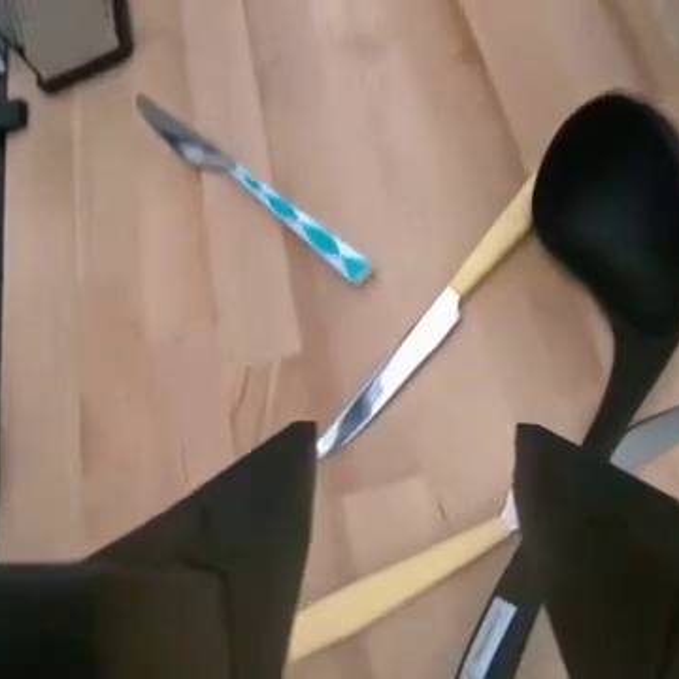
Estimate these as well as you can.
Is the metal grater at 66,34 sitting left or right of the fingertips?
Left
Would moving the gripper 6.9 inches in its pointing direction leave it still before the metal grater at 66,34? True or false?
True
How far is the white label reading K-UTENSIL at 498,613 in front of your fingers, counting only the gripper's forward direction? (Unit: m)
0.090 metres
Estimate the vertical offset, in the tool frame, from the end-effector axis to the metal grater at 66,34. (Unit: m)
Up by 0.108 metres
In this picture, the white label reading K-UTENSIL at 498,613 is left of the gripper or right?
Right
